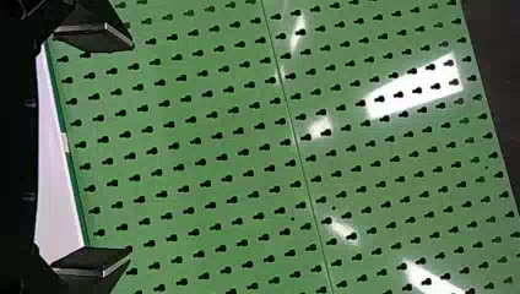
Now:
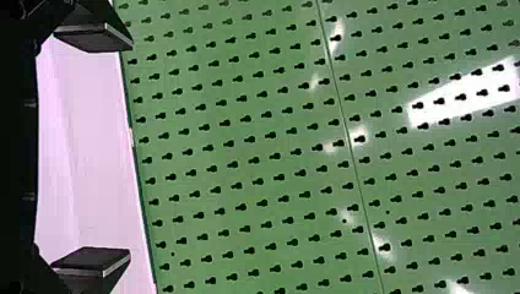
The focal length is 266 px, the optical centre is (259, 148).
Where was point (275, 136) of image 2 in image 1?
[221, 137]
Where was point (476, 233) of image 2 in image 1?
[413, 222]
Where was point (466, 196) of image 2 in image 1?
[405, 189]
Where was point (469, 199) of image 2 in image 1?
[407, 191]
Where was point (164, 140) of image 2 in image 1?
[104, 144]
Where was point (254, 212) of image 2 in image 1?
[202, 215]
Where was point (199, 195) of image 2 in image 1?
[144, 200]
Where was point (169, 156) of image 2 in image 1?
[110, 161]
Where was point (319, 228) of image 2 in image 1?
[268, 227]
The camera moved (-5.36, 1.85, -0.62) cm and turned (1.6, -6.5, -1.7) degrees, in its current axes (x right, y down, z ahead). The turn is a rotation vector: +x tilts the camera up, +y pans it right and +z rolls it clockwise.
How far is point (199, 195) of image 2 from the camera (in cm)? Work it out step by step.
Same point in image 1: (144, 200)
Lens distortion: small
With the camera's turn undone = (144, 200) rotated by (-1.6, 6.5, 1.7) degrees = (176, 203)
Shift in x = 176 - 199 = -23 px
Pixels from centre = 176 - 259 = -83 px
Depth = (focal length · move right - pixels from centre · move ahead) / shift = (266 · (-5.36) - (-83) · (-0.62)) / (-23) = (-1425.76 - 51.46) / (-23) = -1477.22 / (-23) = 64.2 cm
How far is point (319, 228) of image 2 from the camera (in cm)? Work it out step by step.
Same point in image 1: (268, 227)
Lens distortion: small
With the camera's turn undone = (268, 227) rotated by (-1.6, 6.5, 1.7) degrees = (296, 237)
Shift in x = 296 - 319 = -23 px
Pixels from centre = 296 - 259 = 37 px
Depth = (focal length · move right - pixels from centre · move ahead) / shift = (266 · (-5.36) - 37 · (-0.62)) / (-23) = (-1425.76 - (-22.94)) / (-23) = -1402.82 / (-23) = 61.0 cm
